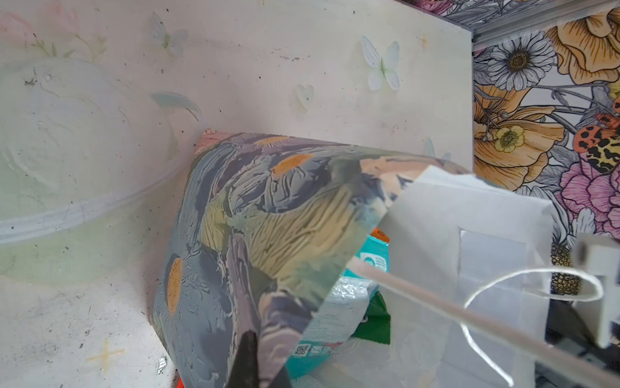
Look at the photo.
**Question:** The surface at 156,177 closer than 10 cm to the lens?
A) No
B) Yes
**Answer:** A

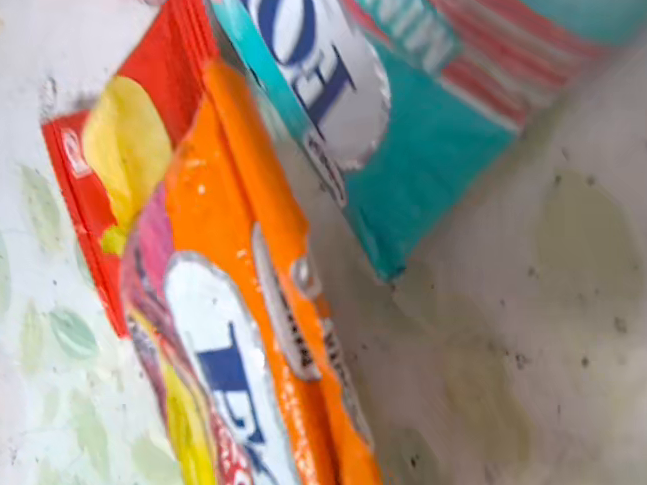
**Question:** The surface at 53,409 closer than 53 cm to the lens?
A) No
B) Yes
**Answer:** B

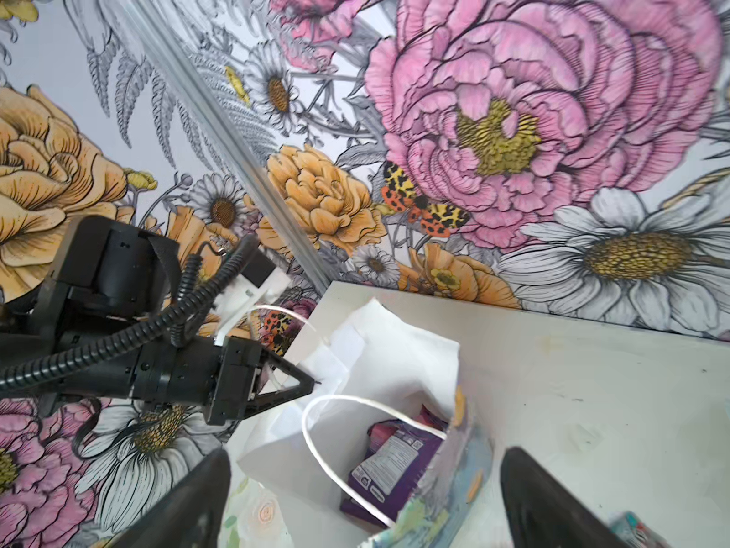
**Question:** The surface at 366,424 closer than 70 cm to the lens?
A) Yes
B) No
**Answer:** A

